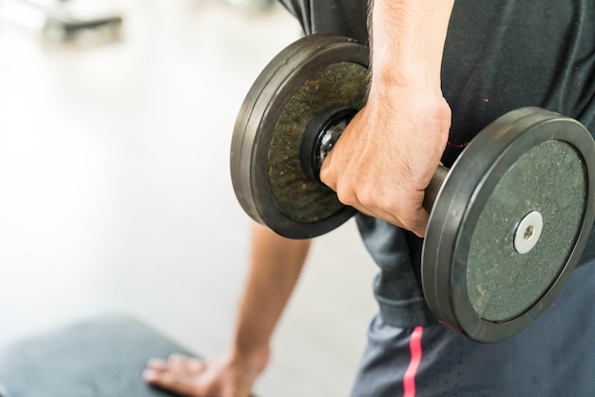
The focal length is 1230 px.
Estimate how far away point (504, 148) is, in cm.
92.4
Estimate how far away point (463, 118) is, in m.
1.09
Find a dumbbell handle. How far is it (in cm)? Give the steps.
Location: (330, 138)
Edge pixels: (305, 134), (438, 187)
Size in pixels = √((438 − 305)² + (187 − 134)²) = 143 px
True size ≈ 12.8 cm
Depth = focal length × true size ÷ size in pixels = 1230 × 12.8 ÷ 143 = 110.1 cm
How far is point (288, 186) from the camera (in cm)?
111.4
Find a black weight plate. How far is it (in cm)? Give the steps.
Location: (285, 129)
Edge pixels: (270, 228), (321, 34)
Size in pixels = √((321 − 270)² + (228 − 34)²) = 201 px
True size ≈ 17.8 cm
Depth = focal length × true size ÷ size in pixels = 1230 × 17.8 ÷ 201 = 108.9 cm
